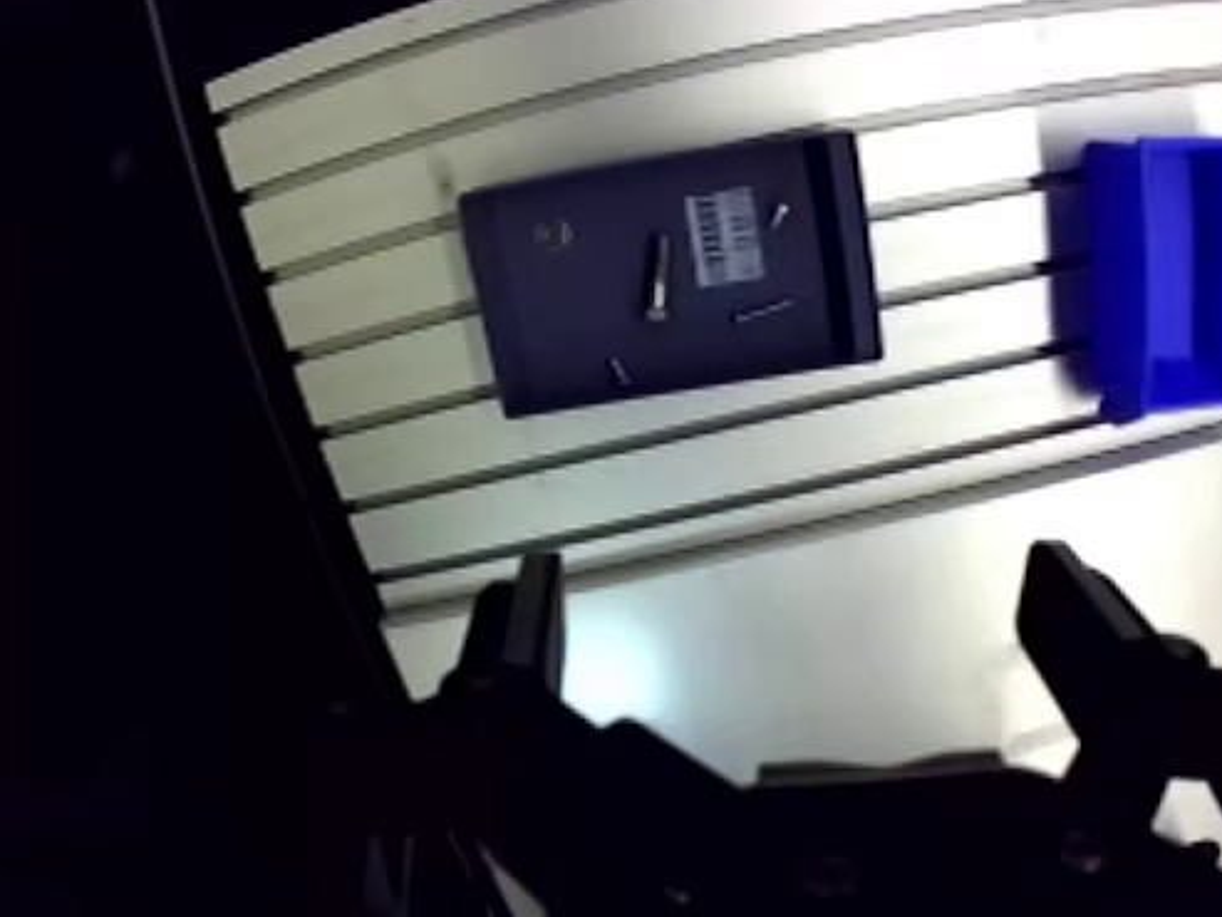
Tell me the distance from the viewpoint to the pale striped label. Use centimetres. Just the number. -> 50.2
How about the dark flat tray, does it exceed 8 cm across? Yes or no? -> yes
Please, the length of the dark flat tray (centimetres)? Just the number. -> 20.9
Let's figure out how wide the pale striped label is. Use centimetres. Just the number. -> 3.8
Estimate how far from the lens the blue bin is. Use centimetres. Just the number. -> 50.0
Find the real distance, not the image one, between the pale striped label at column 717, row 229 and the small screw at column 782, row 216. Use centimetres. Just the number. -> 3.6
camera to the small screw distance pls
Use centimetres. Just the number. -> 49.6
